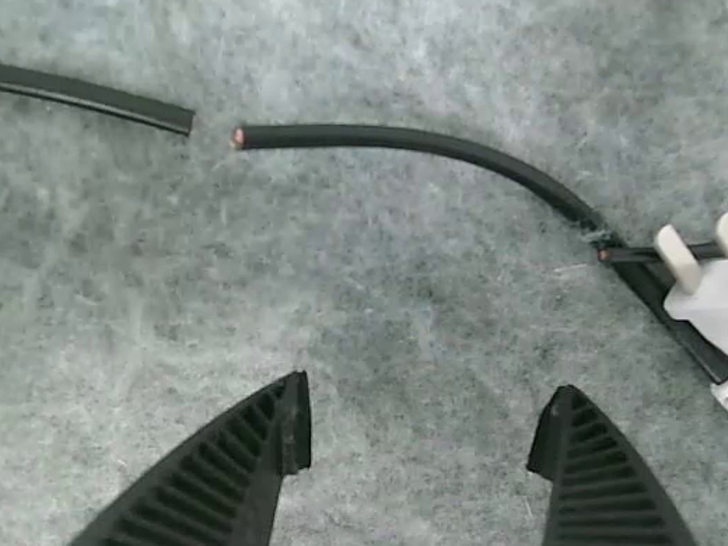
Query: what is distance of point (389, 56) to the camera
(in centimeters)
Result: 13.6cm
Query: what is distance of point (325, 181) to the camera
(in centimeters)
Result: 13.7cm
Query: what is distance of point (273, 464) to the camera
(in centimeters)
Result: 10.7cm
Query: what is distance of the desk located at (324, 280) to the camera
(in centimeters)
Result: 13.9cm
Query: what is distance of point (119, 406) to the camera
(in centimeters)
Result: 13.8cm
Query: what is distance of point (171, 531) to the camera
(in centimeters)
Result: 8.5cm
